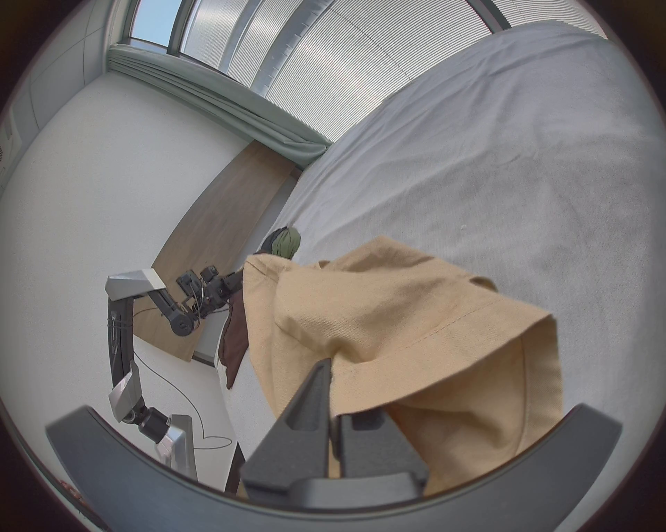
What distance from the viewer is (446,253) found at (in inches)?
5.60

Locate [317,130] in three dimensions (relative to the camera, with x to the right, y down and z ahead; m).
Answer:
(-0.105, -0.952, 1.074)

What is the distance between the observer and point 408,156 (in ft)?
0.868

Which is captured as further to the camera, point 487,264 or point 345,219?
point 345,219

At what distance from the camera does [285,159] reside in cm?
125.7

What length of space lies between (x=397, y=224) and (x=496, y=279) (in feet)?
0.433

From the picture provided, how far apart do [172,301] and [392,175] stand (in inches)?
21.96

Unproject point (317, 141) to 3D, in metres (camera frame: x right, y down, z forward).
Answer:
(-0.101, -0.866, 1.093)

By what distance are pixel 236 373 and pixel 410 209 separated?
0.541 metres

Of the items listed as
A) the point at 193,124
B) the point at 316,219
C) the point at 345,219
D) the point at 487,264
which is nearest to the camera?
the point at 487,264

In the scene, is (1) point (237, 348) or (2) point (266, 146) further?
(2) point (266, 146)

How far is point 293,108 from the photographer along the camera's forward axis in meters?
0.942

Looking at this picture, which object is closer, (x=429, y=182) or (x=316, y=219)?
(x=429, y=182)

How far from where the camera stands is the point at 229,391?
0.392 meters

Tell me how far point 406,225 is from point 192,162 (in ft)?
4.534

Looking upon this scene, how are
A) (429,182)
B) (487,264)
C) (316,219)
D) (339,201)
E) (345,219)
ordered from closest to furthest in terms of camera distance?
(487,264), (429,182), (345,219), (339,201), (316,219)

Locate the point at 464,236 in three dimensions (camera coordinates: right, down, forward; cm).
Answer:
(11.5, -2.6, 13.4)

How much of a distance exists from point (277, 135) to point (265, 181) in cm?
33.6

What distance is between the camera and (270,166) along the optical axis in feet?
3.851

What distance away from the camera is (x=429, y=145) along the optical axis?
0.231 metres

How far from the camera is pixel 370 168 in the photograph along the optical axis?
1.181 feet

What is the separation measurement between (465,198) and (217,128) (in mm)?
1684

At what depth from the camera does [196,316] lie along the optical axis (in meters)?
0.377
